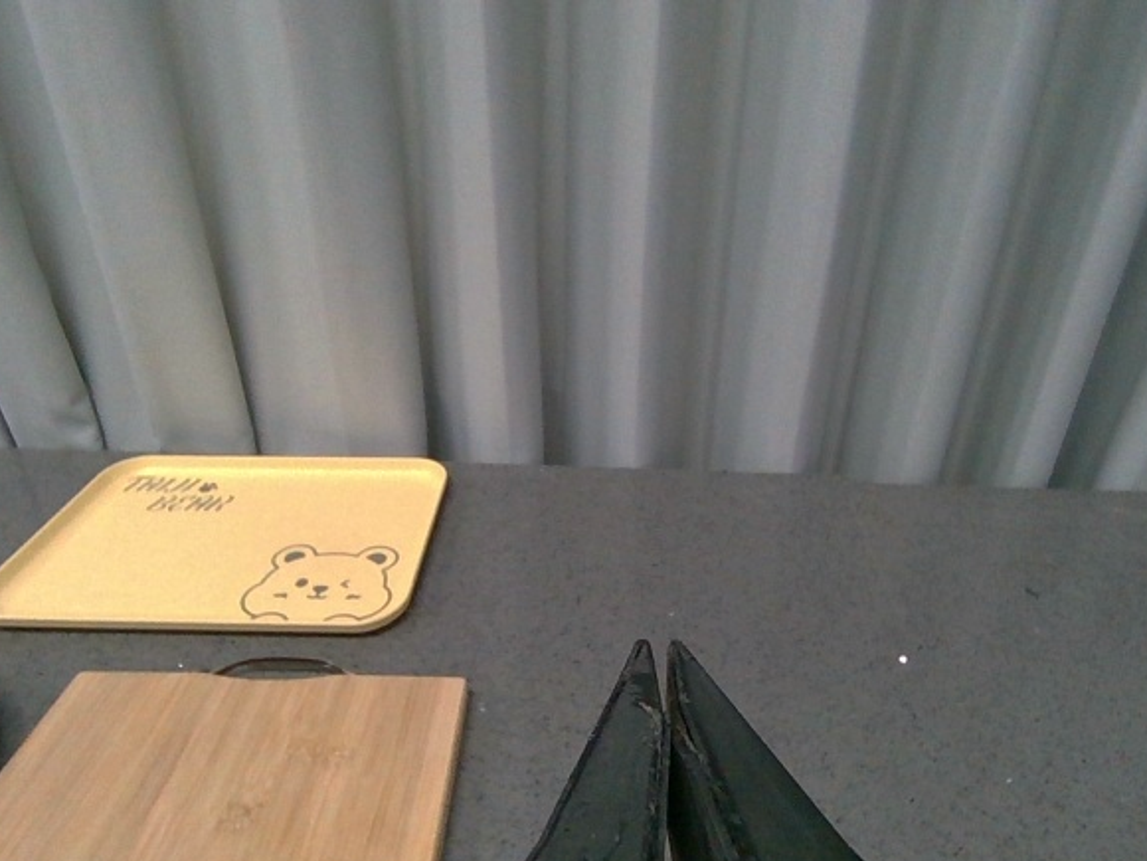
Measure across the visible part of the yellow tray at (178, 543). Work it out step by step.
Actual size ≈ 31.1 cm
Opposite edges: (27, 540), (423, 547)
Size in the image = √((423 − 27)² + (547 − 540)²) = 396 px
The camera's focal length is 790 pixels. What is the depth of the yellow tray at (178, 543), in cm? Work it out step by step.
Distance = focal length × actual size / size in the image = 790 × 31.1 / 396 = 62.0 cm
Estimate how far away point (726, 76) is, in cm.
59.5
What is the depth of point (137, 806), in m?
0.396
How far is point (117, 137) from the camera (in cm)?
58.1
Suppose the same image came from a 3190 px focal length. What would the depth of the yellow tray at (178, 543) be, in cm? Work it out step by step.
Distance = focal length × actual size / size in the image = 3190 × 31.1 / 396 = 250.5 cm
